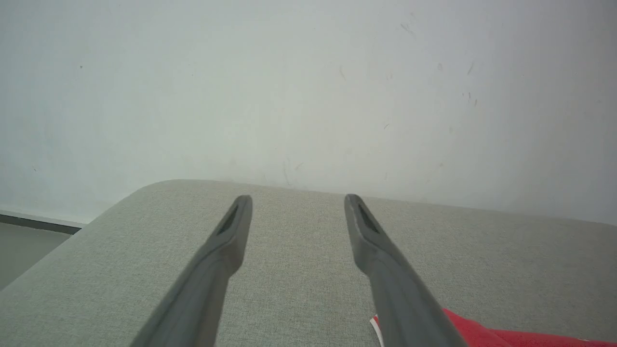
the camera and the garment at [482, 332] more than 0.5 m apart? No
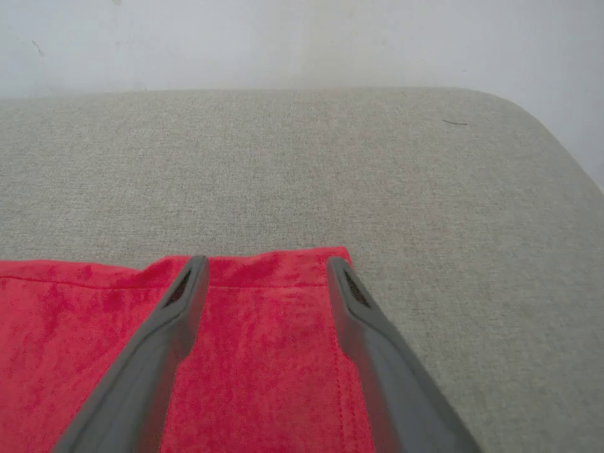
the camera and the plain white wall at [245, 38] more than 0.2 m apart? Yes
